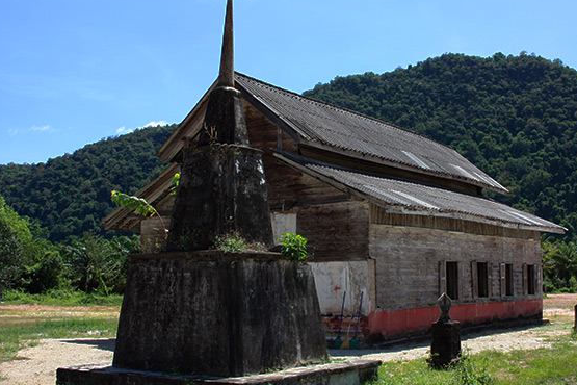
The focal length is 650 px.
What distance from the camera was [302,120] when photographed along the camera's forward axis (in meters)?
19.2

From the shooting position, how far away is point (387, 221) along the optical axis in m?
16.5

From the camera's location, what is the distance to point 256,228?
9.18m

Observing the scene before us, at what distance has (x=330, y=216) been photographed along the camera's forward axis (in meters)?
16.5

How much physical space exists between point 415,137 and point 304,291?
19.8m

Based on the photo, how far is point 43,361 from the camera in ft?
44.5

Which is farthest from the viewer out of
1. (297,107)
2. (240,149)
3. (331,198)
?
(297,107)

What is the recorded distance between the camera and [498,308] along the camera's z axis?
2157 centimetres

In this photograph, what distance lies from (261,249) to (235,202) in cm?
74

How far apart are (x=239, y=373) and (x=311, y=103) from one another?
53.1 ft

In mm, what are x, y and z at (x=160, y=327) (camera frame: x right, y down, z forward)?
(-1688, 1778, 8694)

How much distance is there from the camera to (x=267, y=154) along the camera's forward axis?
18.0 metres

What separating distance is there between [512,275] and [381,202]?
10235 millimetres

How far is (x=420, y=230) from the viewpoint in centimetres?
1777

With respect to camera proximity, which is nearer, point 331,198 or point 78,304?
point 331,198

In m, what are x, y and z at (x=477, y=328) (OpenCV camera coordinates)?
(5.85, 4.19, 20.07)

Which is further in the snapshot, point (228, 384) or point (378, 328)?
point (378, 328)

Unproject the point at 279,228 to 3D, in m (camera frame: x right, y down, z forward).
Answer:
(-0.25, 0.95, 17.43)

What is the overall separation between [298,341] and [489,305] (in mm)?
13695

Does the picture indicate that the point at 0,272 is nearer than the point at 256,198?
No

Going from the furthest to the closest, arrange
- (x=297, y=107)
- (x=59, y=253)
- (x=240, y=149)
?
(x=59, y=253) → (x=297, y=107) → (x=240, y=149)

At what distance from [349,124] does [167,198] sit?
275 inches

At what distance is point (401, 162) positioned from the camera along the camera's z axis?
20808mm
